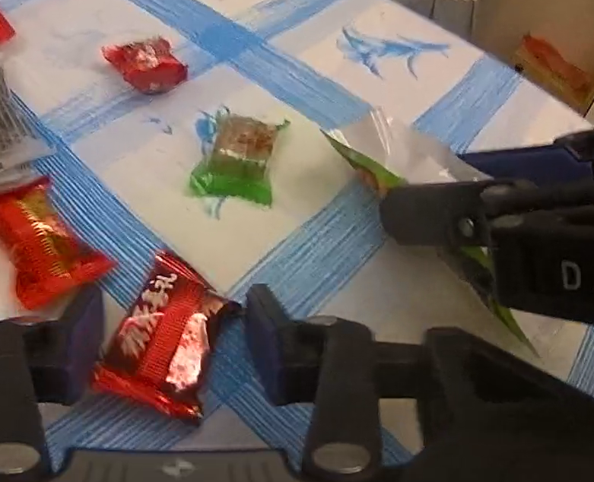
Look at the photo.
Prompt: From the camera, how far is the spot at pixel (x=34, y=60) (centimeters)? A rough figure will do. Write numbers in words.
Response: Twenty-three centimetres.

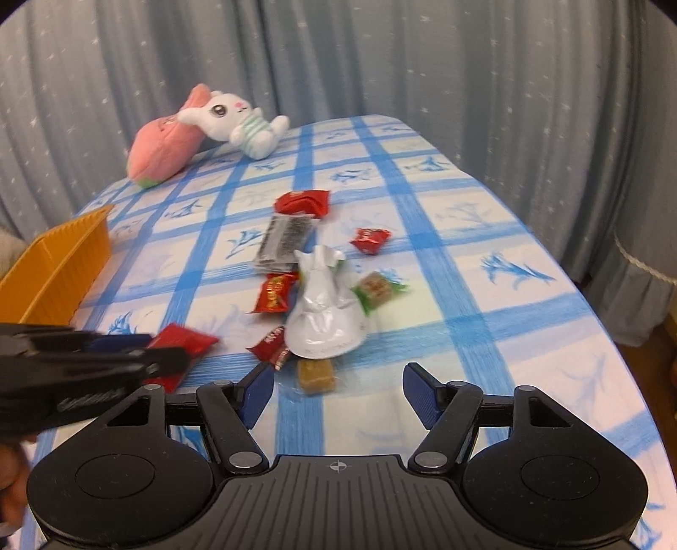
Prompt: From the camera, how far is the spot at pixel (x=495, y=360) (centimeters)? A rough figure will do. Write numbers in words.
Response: Eighteen centimetres.

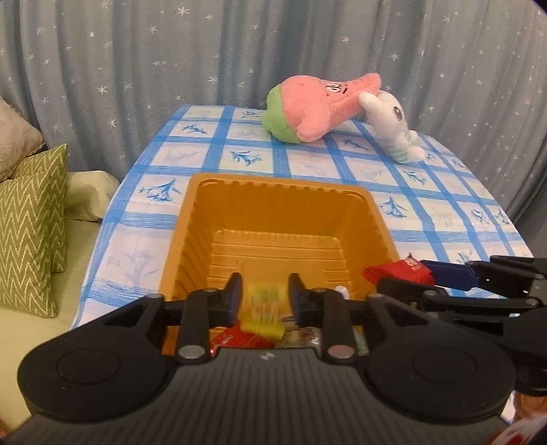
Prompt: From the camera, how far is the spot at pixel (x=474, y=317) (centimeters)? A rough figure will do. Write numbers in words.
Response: Eight centimetres.

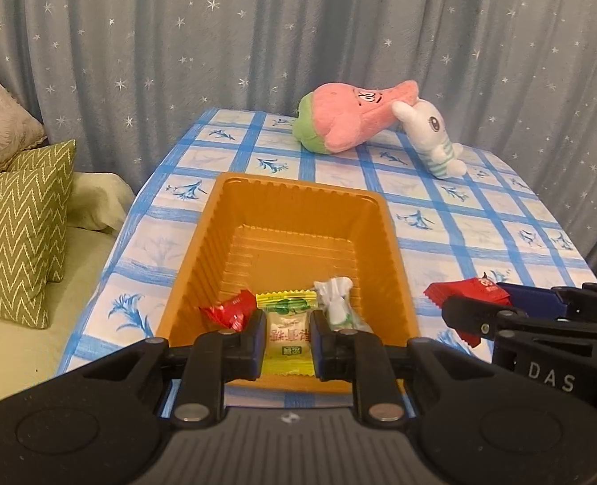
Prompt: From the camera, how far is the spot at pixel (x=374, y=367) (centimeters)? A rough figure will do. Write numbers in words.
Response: Eight centimetres.

